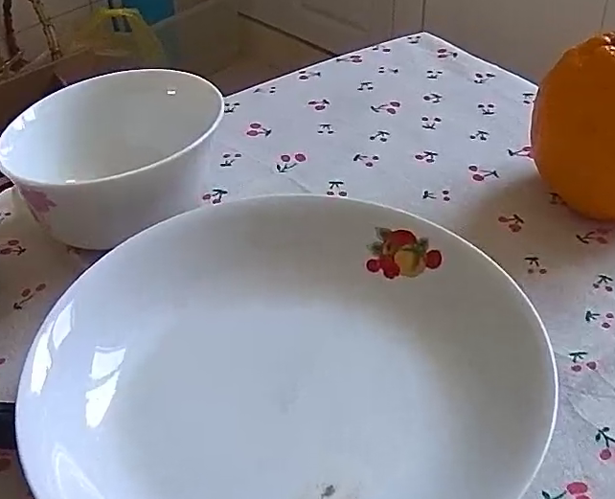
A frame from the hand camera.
the spot at pixel x=176, y=218 depth:
11.6 in
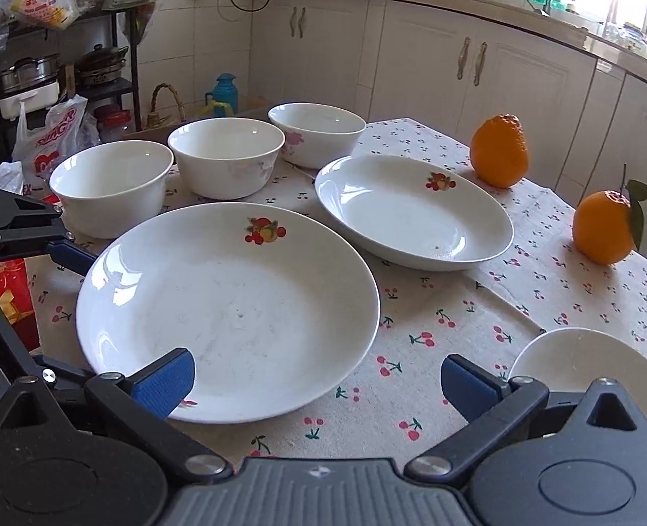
the spot at pixel x=120, y=97 depth:
56.6 in
